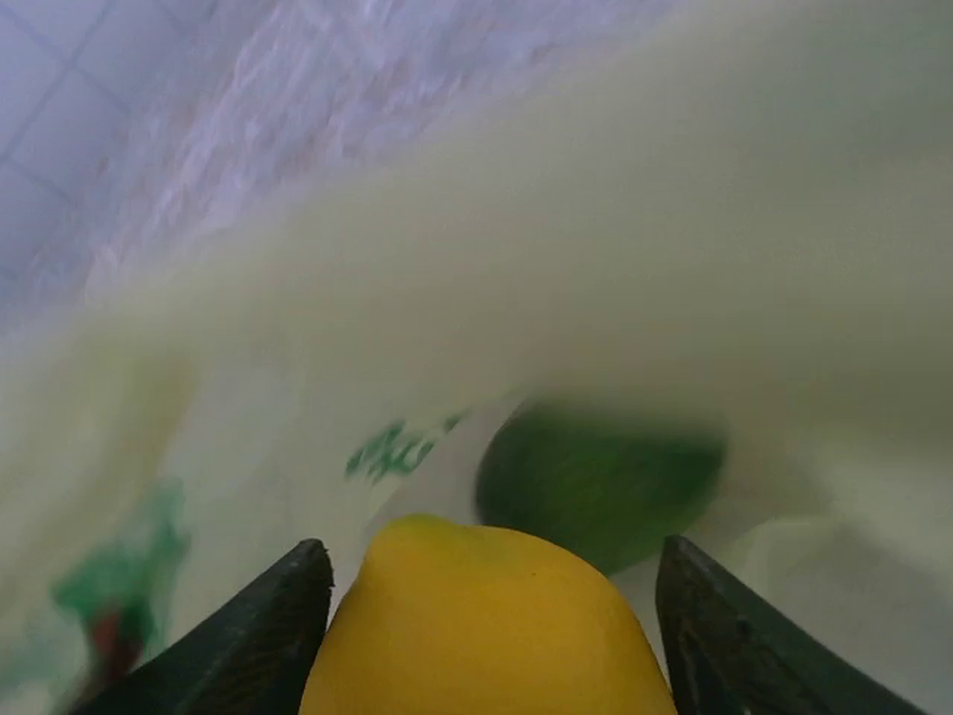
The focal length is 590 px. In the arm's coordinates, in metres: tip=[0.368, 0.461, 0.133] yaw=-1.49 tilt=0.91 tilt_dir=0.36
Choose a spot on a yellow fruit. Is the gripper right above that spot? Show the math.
Yellow fruit: at (484, 626)
Spot straight below the gripper: (494, 571)
Gap right in the picture: about 0.003 m
Gap up in the picture: about -0.008 m
Picture right, in the arm's axes = (cos(yaw), sin(yaw)) = (cos(-1.49), sin(-1.49)) = (0.081, -0.997)
Picture up, in the arm's axes = (-sin(yaw), cos(yaw)) = (0.997, 0.081)
Move = gap right * picture right + gap up * picture up = 0.003 * (0.081, -0.997) + (-0.008) * (0.997, 0.081) = (-0.008, -0.004) m
Target = tip + move = (0.368, 0.461) + (-0.008, -0.004) = (0.360, 0.457) m
Distance to move = sqrt((-0.008)^2 + (-0.004)^2) = 0.009 m
Lined up (within 0.02 m)? 0.009 < 0.02, so yes
